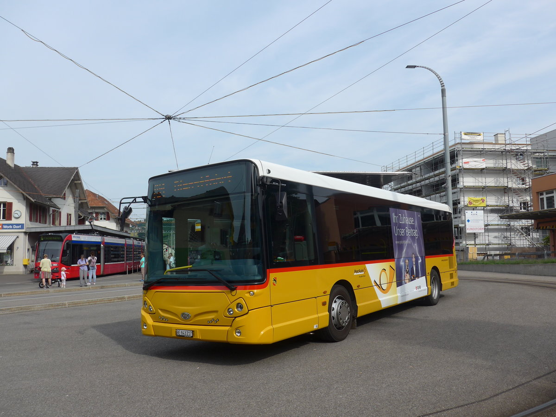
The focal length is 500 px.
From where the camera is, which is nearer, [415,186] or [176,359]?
[176,359]

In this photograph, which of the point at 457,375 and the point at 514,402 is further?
the point at 457,375

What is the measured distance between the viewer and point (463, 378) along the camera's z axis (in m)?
5.73

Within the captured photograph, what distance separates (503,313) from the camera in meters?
10.9

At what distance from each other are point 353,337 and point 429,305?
499 cm

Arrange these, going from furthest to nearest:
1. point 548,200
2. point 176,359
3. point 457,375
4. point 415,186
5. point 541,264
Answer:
point 415,186, point 548,200, point 541,264, point 176,359, point 457,375

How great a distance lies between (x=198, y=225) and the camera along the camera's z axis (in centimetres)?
731

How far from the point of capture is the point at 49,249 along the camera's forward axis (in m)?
32.9

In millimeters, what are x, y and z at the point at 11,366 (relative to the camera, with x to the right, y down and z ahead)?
(-3756, 2223, 7012)

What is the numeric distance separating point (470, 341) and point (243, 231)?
4.09 meters

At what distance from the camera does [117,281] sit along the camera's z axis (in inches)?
1195

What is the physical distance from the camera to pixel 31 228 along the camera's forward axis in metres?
44.3

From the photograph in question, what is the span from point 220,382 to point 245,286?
1.27 metres

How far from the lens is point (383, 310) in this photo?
12.7 metres

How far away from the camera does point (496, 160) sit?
198 ft

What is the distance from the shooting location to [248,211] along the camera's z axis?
6824 mm

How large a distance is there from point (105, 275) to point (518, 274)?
105 feet

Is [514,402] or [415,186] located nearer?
[514,402]

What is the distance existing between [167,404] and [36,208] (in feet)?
159

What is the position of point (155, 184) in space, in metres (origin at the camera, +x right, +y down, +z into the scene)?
(-1.97, -0.38, 8.01)

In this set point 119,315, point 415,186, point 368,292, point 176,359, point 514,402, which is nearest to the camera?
point 514,402

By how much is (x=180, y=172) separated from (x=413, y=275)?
254 inches

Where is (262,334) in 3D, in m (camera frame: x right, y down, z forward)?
(-0.21, 1.67, 6.60)
